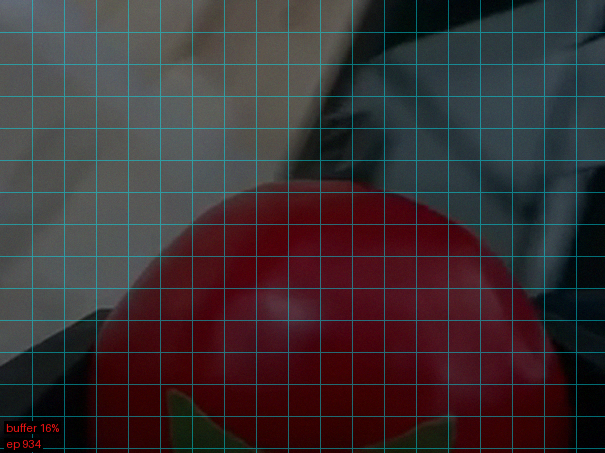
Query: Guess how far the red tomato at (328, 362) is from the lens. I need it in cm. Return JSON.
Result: {"result_cm": 6.9}
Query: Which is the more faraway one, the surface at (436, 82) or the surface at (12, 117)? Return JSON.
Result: {"result": "surface at (436, 82)"}
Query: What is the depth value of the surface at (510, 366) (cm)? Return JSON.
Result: {"result_cm": 7.6}
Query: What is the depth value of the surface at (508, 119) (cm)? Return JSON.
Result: {"result_cm": 224.6}
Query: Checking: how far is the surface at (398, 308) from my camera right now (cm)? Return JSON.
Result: {"result_cm": 7.3}
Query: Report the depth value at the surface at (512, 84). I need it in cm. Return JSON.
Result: {"result_cm": 226.7}
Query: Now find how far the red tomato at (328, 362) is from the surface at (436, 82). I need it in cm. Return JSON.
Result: {"result_cm": 199.5}
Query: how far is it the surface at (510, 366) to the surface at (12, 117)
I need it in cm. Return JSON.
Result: {"result_cm": 26.6}
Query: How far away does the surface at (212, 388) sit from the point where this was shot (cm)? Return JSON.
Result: {"result_cm": 7.0}
